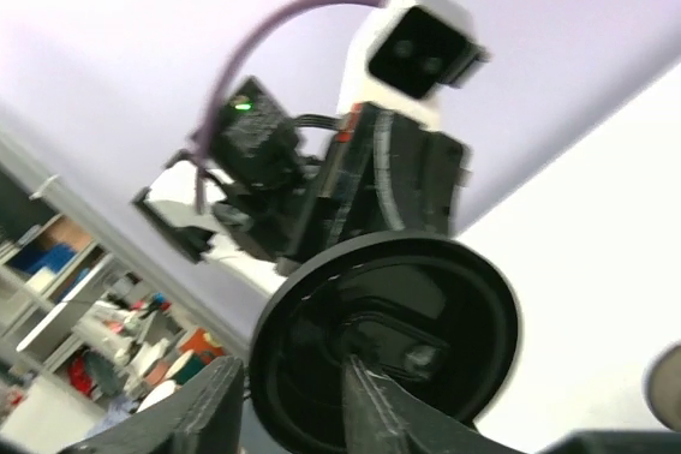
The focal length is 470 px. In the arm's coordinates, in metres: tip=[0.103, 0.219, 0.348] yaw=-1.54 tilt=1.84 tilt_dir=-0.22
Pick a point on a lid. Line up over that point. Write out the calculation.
Lid: at (387, 342)
Where the gripper would land: (293, 353)
Gap right in the image ≈ 0.023 m
Gap up in the image ≈ 0.004 m
Image right, in the arm's axes = (cos(yaw), sin(yaw)) = (cos(-1.54), sin(-1.54)) = (0.031, -1.000)
Image up, in the arm's axes = (-sin(yaw), cos(yaw)) = (1.000, 0.031)
Move = gap right × image right + gap up × image up = 0.023 × (0.031, -1.000) + 0.004 × (1.000, 0.031) = (0.005, -0.023) m
Target = tip + move = (0.103, 0.219) + (0.005, -0.023) = (0.108, 0.196) m
Distance to move = √(0.005² + (-0.023)²) = 0.024 m
Lined up before the move (within 0.02 m)? 0.024 ≥ 0.02, so no
